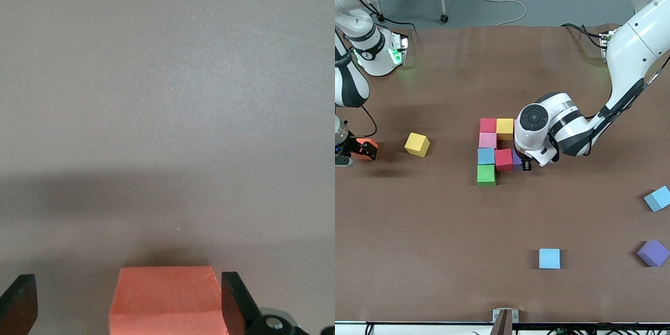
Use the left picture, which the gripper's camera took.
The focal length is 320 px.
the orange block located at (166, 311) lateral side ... right
